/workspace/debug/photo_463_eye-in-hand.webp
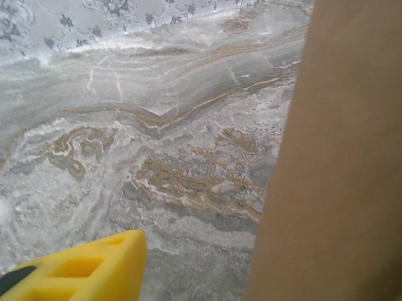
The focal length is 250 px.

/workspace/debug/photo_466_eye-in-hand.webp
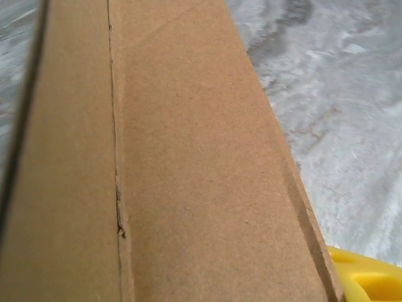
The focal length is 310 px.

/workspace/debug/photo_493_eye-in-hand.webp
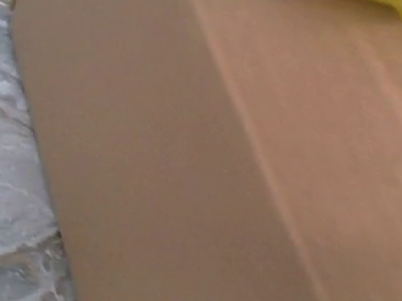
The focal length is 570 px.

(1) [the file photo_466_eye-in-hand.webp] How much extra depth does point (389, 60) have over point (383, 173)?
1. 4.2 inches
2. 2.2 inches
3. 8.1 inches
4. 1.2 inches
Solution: 1
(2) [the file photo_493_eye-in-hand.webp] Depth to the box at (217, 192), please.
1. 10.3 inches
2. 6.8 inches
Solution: 2
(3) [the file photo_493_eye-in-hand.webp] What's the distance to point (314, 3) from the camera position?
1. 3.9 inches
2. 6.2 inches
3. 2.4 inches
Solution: 2
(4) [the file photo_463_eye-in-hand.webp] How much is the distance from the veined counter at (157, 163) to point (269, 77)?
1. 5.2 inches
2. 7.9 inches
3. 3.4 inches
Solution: 1
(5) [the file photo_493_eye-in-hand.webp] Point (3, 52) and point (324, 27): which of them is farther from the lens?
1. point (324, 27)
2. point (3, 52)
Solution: 2
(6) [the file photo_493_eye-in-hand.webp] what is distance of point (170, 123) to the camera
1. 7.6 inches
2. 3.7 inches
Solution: 1
